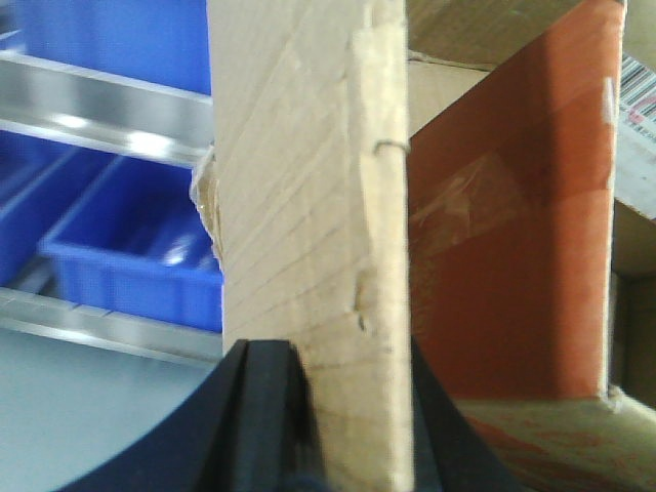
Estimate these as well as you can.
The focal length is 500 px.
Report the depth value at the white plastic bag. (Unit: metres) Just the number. not in this picture
The reddish-brown cardboard panel at (502, 236) from pixel (171, 30), distance? (Unit: metres) Just the number. 0.520
How far does pixel (331, 392) lie from the point of view of this shot? (Unit: metres) Just the number. 0.089
